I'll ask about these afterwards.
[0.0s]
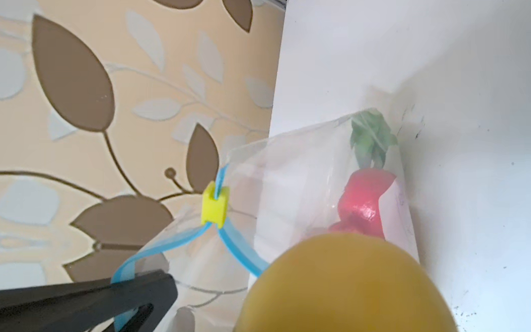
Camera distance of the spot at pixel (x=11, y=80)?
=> 20.3 in
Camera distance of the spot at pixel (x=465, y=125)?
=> 11.1 in
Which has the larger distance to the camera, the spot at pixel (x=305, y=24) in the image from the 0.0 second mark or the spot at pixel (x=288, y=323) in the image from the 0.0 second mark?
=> the spot at pixel (x=305, y=24) in the image from the 0.0 second mark
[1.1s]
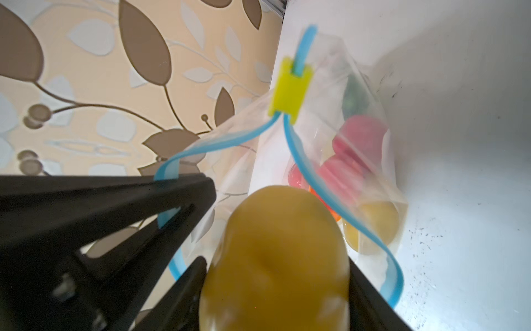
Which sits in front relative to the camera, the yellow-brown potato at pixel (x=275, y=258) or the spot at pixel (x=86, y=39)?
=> the yellow-brown potato at pixel (x=275, y=258)
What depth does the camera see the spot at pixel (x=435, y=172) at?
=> 8.0 in
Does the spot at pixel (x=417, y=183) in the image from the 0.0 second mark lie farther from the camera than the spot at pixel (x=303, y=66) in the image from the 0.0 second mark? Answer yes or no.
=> no
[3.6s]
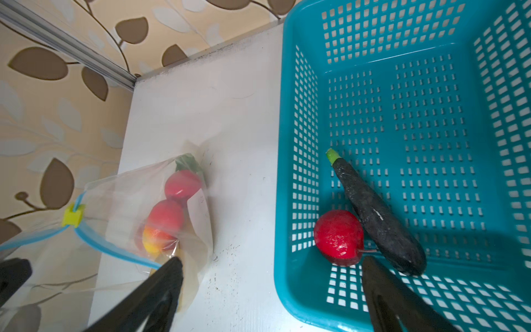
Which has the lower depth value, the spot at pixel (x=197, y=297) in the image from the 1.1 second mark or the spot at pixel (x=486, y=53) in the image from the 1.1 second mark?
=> the spot at pixel (x=197, y=297) in the image from the 1.1 second mark
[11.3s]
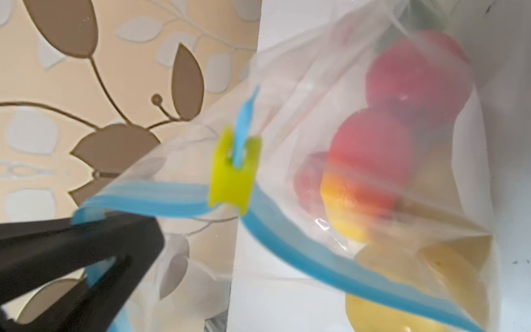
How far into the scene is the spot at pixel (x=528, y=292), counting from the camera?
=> 8.5 in
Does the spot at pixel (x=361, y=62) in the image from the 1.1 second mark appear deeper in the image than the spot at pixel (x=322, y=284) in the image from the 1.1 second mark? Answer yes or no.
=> yes
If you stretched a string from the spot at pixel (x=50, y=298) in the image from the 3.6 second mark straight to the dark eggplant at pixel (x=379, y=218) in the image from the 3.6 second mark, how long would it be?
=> 27.6 in
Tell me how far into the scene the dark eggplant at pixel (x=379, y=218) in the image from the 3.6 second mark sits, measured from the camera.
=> 8.8 in
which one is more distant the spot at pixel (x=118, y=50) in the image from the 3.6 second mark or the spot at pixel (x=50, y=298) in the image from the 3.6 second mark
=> the spot at pixel (x=118, y=50) in the image from the 3.6 second mark
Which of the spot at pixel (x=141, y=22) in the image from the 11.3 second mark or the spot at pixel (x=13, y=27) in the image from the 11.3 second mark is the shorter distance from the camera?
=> the spot at pixel (x=13, y=27) in the image from the 11.3 second mark
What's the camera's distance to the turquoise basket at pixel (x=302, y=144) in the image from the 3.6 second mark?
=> 9.6 in
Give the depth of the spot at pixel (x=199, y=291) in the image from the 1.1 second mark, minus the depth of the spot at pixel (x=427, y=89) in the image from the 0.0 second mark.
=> -9.6 in
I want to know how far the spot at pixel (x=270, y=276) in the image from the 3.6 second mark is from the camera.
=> 11.5 in
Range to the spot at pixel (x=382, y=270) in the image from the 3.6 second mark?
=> 3.2 in
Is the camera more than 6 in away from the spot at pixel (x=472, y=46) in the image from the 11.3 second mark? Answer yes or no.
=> yes
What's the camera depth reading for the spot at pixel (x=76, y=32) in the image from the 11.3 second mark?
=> 17.0 in
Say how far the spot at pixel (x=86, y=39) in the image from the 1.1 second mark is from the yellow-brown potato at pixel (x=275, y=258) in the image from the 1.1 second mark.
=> 19.9 in
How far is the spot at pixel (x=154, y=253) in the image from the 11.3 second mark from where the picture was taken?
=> 4.8 in
